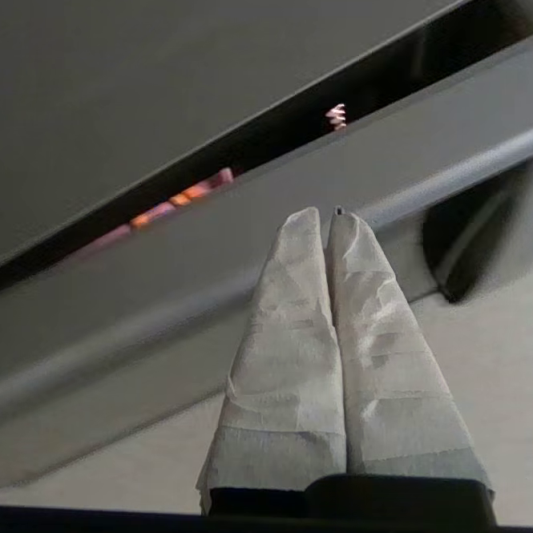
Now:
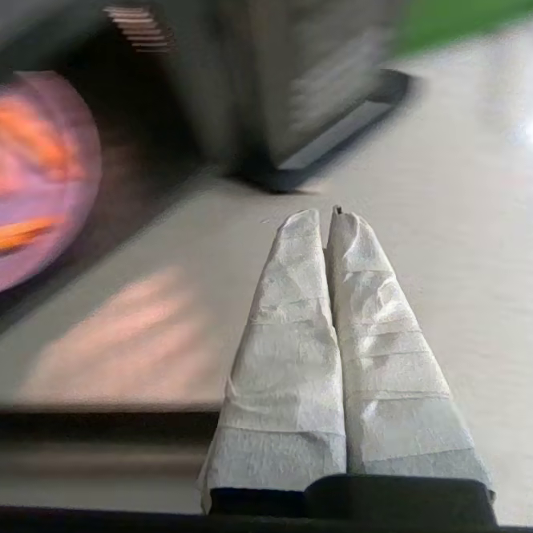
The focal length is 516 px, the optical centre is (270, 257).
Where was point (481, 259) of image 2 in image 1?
out of view
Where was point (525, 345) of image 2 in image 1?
out of view
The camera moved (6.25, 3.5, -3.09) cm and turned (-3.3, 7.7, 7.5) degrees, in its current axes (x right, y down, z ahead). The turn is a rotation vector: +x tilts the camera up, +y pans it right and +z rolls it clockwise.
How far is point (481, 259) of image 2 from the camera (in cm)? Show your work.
In image 1: out of view, so can't triangulate
Depth by eye ≈ 45.4 cm
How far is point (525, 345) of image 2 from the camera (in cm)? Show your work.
In image 1: out of view, so can't triangulate
Depth by eye ≈ 44.0 cm
